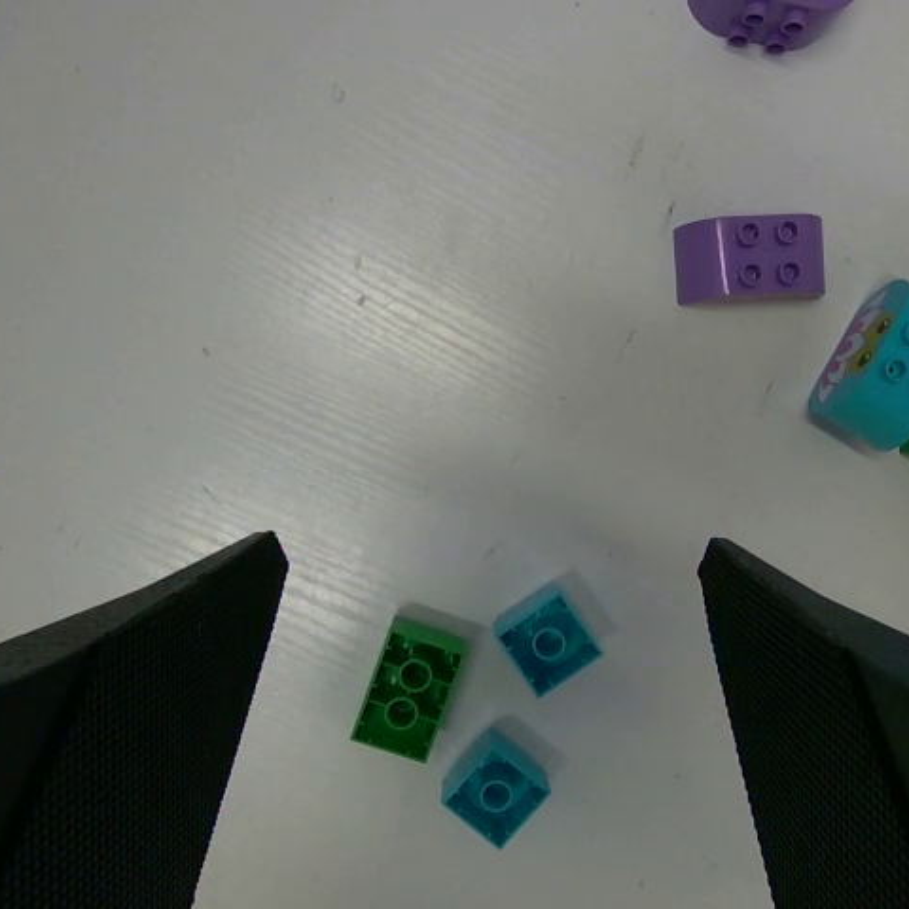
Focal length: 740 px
> In which direction, leftward or rightward from the camera, would a sideways sweep of the purple studded brick at column 779, row 27 bring it into contact with the green brick at column 421, row 658?
leftward
> Suppose a pointer is wrongly resting on the purple studded brick at column 779, row 27 instead of the green brick at column 421, row 658. To fix it, should it slide right or left in the picture?
left
